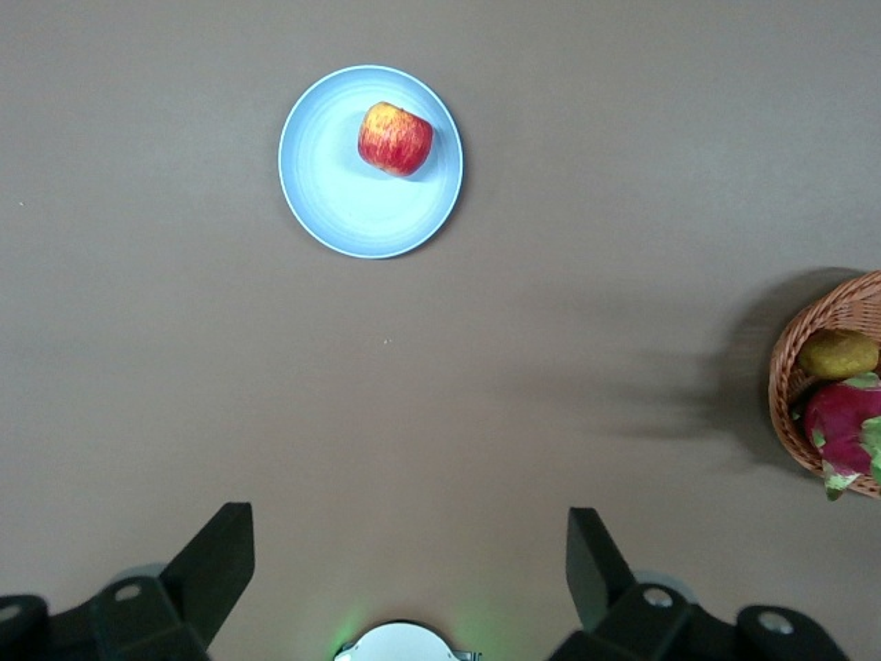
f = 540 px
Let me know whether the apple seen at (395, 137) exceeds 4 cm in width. yes
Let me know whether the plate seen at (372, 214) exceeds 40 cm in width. no
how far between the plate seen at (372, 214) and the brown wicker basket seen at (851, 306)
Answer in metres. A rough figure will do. 0.53
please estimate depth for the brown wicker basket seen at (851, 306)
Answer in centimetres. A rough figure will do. 57
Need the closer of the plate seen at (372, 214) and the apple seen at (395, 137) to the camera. apple
